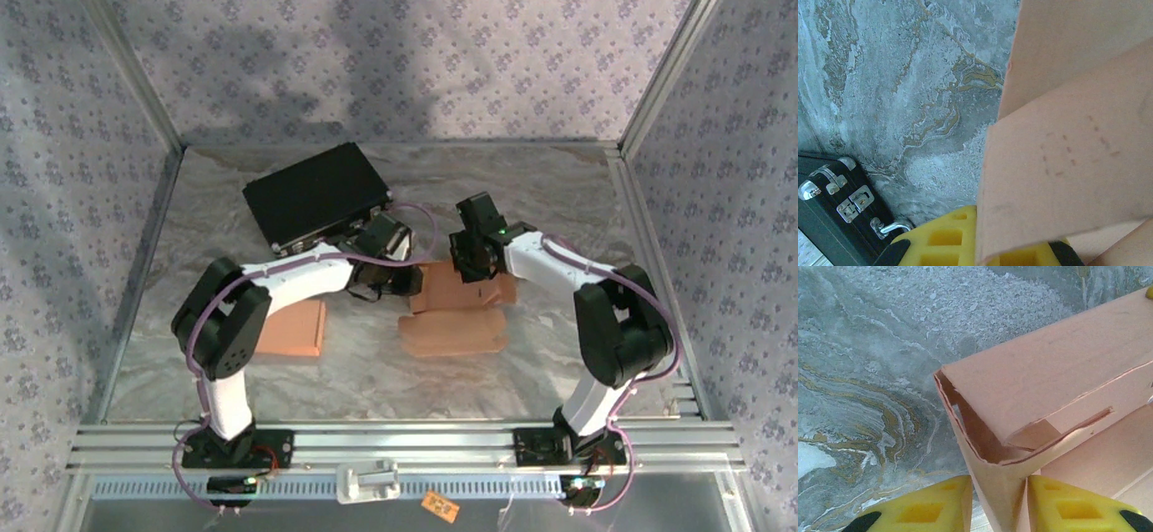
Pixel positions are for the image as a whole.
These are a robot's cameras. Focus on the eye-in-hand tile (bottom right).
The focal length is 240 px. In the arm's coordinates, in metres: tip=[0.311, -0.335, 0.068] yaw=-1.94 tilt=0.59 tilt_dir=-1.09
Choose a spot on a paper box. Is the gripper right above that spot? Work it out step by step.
Paper box: at (1058, 374)
Spot straight below the gripper: (964, 457)
Gap right in the picture ≈ 0.009 m
Gap up in the picture ≈ 0.043 m
Picture right, in the arm's axes = (cos(yaw), sin(yaw)) = (cos(-1.94), sin(-1.94)) = (-0.361, -0.933)
Picture up, in the arm's axes = (-sin(yaw), cos(yaw)) = (0.933, -0.361)
Move = gap right × picture right + gap up × picture up = 0.009 × (-0.361, -0.933) + 0.043 × (0.933, -0.361) = (0.037, -0.024) m
New position = tip + move = (0.311, -0.335) + (0.037, -0.024) = (0.348, -0.359) m
Distance to move = √(0.037² + (-0.024)²) = 0.044 m
Lined up (within 0.02 m)? 0.044 ≥ 0.02, so no
